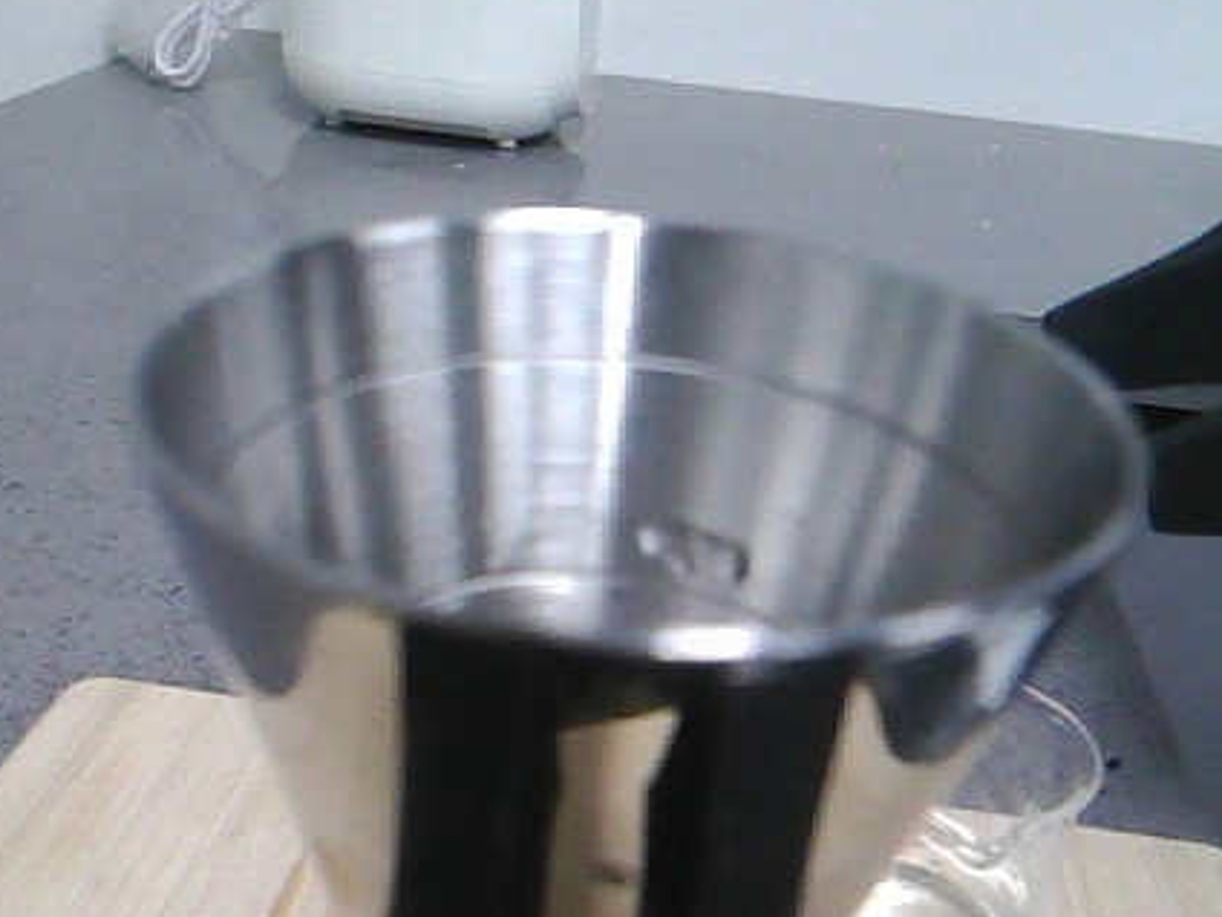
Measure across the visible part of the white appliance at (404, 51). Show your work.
Real size ~ 20.9 cm
Edge pixels: (283, 51), (592, 51)
Apparent size = 592 - 283 = 309 px
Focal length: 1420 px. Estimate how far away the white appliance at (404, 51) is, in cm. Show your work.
Depth = focal length * real size / apparent size = 1420 * 20.9 / 309 = 96.0 cm
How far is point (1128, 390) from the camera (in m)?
0.37
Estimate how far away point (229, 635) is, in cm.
7.4
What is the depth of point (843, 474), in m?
0.11
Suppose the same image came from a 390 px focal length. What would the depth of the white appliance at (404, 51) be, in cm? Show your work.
Depth = focal length * real size / apparent size = 390 * 20.9 / 309 = 26.4 cm
